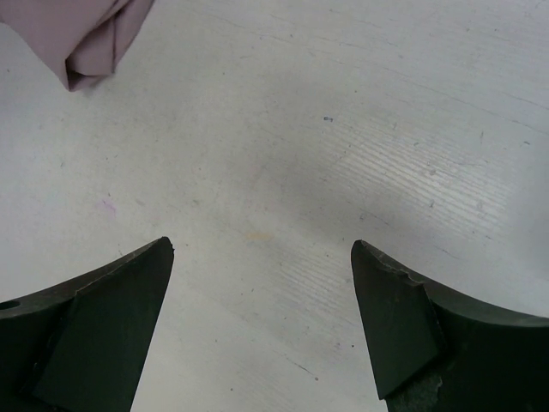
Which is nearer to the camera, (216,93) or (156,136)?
(216,93)

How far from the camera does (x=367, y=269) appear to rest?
126 mm

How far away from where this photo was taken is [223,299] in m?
0.287

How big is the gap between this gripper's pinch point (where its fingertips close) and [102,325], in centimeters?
7.3

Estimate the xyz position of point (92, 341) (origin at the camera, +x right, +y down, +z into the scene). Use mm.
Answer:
(-47, 34, 86)

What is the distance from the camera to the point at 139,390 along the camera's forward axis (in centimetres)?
32.1

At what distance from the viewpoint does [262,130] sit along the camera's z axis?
0.884ft

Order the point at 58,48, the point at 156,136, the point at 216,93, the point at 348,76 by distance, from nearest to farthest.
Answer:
the point at 348,76, the point at 216,93, the point at 156,136, the point at 58,48

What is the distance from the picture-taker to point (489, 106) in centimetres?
21.8

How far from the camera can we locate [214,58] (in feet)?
0.919

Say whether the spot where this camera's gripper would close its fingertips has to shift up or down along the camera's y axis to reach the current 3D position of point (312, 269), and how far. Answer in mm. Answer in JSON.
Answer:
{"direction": "down", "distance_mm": 29}

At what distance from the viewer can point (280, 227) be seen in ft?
0.879

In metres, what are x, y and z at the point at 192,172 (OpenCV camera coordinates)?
(-0.071, -0.034, 0.291)

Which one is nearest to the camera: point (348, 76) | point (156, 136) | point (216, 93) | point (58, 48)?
point (348, 76)

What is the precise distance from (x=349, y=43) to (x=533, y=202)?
0.165m

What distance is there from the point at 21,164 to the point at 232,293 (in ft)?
0.903

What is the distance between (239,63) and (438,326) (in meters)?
0.256

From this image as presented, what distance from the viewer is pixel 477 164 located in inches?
8.73

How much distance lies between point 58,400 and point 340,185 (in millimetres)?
211

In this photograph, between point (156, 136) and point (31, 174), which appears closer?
point (156, 136)

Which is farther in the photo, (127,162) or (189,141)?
(127,162)

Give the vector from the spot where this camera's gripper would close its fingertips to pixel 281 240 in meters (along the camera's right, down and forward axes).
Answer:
(0.012, 0.007, 0.119)

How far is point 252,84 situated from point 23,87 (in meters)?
0.263

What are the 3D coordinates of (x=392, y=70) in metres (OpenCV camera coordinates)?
(0.083, -0.099, 0.236)

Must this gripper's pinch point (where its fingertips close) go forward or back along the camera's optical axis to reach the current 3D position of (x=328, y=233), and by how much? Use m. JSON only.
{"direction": "forward", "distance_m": 0.106}

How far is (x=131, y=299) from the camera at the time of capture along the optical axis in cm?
10.9

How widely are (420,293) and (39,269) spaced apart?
399 mm
